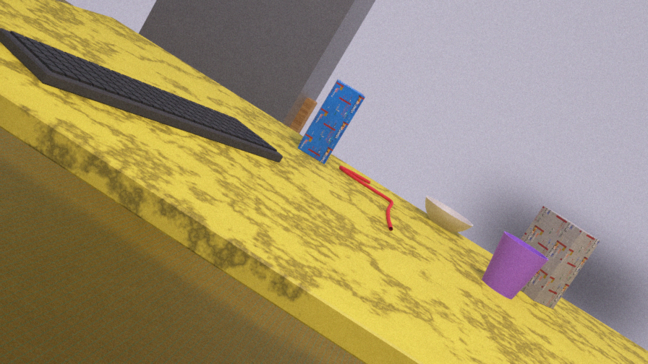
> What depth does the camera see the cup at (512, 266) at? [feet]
3.8 ft
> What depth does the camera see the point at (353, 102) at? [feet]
4.5 ft
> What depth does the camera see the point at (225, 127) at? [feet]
3.5 ft
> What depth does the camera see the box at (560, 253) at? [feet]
4.2 ft
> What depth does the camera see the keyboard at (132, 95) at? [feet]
2.9 ft
